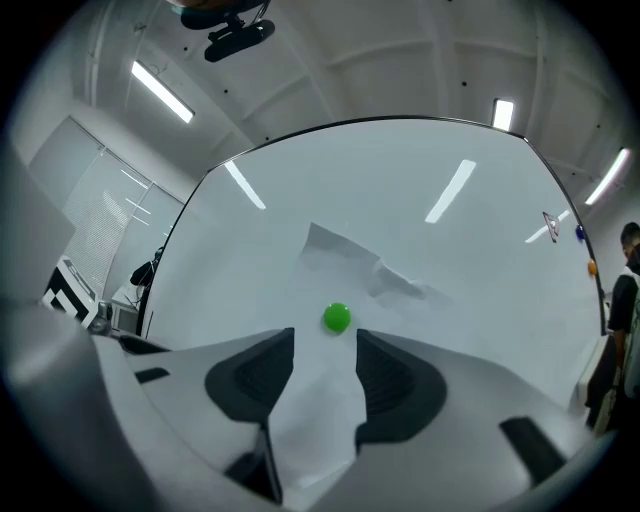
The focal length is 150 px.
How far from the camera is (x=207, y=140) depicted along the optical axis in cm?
224.4

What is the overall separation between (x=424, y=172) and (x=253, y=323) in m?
0.34

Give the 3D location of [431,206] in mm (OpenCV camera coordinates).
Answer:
(148, -66, 173)

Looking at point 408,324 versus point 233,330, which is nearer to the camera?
point 408,324

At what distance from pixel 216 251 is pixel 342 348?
0.30 metres

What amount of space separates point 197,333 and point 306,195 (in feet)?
1.06

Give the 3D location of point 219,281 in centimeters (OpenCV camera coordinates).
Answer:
(-18.6, 4.7, 24.2)

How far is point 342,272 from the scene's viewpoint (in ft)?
0.58

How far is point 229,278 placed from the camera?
23.6 cm

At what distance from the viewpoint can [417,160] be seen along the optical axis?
21.4 cm

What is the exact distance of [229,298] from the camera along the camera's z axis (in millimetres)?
218

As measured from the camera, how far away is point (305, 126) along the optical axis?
7.154 feet

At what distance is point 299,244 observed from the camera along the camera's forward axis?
0.21m

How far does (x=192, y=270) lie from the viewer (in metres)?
0.29

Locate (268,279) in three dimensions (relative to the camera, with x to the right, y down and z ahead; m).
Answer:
(-0.076, 0.034, 0.208)

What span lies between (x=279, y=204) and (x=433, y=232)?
0.25m

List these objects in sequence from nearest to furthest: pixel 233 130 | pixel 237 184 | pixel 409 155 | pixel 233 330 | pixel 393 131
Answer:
pixel 233 330, pixel 409 155, pixel 393 131, pixel 237 184, pixel 233 130

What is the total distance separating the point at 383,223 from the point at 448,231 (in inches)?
3.30

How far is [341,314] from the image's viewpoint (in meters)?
0.15

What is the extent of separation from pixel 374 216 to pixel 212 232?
360mm

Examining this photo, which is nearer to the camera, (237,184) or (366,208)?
(366,208)

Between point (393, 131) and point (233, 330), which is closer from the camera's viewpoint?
point (233, 330)

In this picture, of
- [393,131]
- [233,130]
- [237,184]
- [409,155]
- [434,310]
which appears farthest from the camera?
[233,130]
